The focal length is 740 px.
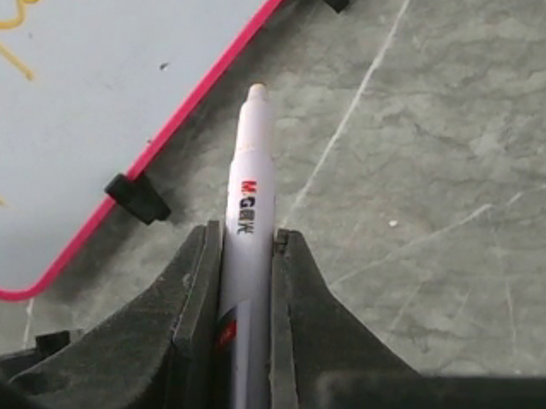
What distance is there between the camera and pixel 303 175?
15.22 inches

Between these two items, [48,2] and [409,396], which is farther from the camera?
[48,2]

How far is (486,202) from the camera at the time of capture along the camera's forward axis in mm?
349

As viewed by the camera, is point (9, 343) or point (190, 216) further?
point (9, 343)

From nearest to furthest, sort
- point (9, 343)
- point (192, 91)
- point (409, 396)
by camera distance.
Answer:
point (409, 396) → point (192, 91) → point (9, 343)

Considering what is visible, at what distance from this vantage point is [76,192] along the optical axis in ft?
1.308

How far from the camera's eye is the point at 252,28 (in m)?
0.374

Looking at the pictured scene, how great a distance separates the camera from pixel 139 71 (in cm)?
37.9

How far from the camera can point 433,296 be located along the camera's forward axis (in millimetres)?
356

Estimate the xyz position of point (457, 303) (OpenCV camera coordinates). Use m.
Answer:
(0.086, 0.046, 0.351)

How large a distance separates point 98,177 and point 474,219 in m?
0.195

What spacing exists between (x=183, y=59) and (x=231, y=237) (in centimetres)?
26.5

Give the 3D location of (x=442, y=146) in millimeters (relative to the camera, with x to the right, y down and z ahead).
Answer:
(82, -29, 359)

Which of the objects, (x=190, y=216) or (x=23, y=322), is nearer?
(x=190, y=216)

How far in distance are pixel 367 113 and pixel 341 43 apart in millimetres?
41

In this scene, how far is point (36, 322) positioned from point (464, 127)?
27.1cm

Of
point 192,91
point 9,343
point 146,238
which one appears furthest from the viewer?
point 9,343

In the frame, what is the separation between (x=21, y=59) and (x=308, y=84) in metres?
0.149

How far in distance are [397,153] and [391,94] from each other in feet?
0.098

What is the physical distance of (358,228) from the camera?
373mm

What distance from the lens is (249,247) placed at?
12.4 centimetres

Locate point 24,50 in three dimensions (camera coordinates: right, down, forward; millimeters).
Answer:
(-126, -79, 374)

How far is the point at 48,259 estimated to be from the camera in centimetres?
41.0
